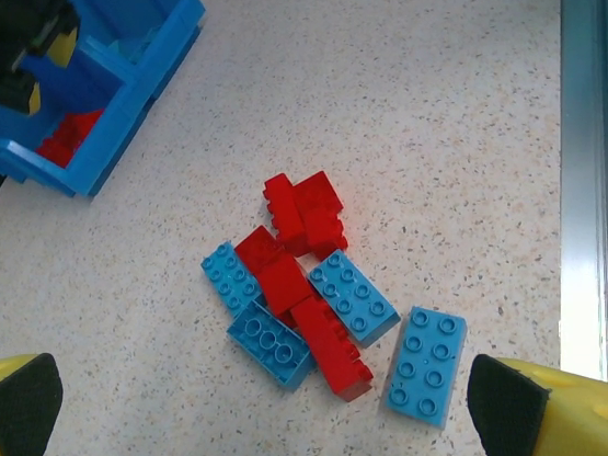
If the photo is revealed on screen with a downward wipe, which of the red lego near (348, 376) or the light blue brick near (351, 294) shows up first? The light blue brick.
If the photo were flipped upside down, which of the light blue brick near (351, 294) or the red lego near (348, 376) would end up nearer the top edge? The red lego.
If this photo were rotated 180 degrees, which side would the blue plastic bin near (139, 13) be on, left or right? Right.
